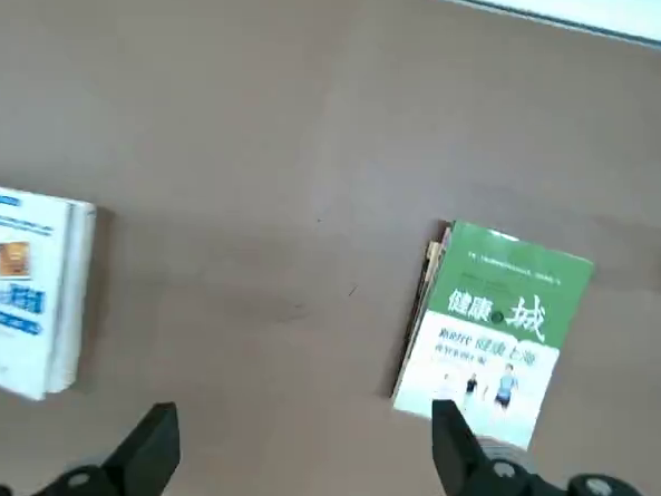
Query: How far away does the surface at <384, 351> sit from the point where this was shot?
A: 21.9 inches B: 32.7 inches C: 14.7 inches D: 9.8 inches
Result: A: 21.9 inches
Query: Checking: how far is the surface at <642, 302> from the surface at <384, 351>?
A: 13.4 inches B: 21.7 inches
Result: A: 13.4 inches
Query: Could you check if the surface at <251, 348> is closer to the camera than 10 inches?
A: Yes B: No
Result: B: No
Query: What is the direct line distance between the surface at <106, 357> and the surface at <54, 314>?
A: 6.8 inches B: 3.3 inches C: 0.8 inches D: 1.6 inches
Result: B: 3.3 inches
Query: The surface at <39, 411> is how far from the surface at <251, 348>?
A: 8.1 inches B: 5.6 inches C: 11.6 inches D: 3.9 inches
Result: C: 11.6 inches
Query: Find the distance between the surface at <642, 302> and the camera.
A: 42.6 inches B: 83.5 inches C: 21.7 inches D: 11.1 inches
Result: C: 21.7 inches
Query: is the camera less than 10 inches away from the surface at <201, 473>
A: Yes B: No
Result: B: No
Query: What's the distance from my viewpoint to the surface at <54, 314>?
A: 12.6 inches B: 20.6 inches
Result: B: 20.6 inches
